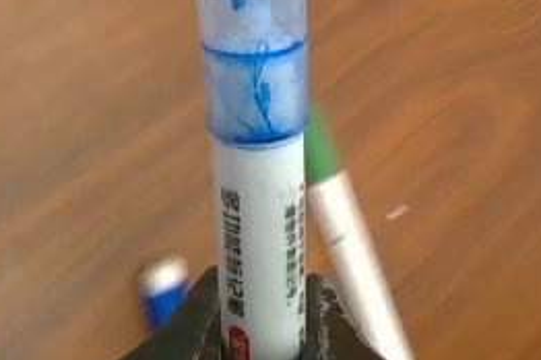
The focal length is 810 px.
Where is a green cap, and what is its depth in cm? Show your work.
Pixel: (325, 164)
Edges: (320, 108), (324, 178)
Size in pixels = sqrt((324 - 320)^2 + (178 - 108)^2) = 70 px
Actual size ≈ 2.9 cm
Depth = focal length * actual size / size in pixels = 810 * 2.9 / 70 = 33.6 cm
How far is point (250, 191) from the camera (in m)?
0.09
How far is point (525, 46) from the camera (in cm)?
41.8
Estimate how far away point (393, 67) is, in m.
0.36
